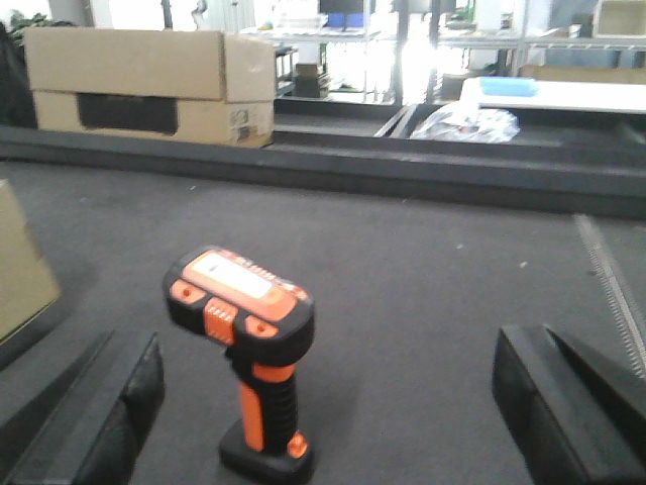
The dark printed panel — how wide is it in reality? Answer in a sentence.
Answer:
The span of the dark printed panel from edge to edge is 7.0 centimetres.
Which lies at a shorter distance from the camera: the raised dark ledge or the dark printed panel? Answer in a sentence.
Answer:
Of the raised dark ledge and the dark printed panel, the shallower in depth is the raised dark ledge.
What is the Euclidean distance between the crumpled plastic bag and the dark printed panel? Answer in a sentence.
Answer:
The Euclidean distance from the crumpled plastic bag to the dark printed panel measures 98.2 centimetres.
